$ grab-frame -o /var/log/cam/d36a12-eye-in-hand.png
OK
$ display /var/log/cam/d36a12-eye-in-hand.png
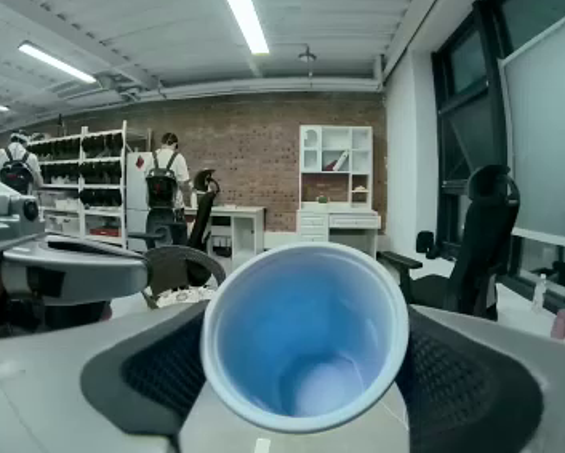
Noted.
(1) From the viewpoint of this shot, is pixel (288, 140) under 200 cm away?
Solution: No
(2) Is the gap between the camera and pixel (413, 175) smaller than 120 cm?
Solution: No
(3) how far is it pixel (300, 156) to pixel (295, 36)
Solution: 145 cm
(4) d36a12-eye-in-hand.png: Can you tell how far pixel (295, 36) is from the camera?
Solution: 217 cm
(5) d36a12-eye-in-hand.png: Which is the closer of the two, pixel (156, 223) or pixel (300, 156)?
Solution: Pixel (156, 223)
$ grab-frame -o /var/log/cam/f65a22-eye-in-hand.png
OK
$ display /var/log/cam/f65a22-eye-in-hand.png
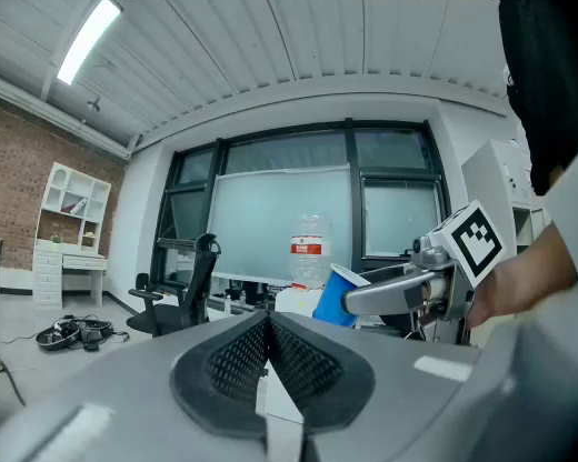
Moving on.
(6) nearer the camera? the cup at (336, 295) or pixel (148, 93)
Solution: The cup at (336, 295)
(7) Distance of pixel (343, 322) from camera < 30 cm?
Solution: Yes
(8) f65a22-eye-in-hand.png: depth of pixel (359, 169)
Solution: 151 cm
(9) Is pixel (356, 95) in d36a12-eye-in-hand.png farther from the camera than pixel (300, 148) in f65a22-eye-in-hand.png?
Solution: Yes
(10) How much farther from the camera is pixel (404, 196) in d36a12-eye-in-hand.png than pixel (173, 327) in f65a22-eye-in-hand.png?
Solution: 165 cm
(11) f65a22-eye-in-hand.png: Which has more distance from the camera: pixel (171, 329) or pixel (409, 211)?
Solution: Pixel (409, 211)
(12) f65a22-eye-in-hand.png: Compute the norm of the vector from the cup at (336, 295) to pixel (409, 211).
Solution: 164 cm
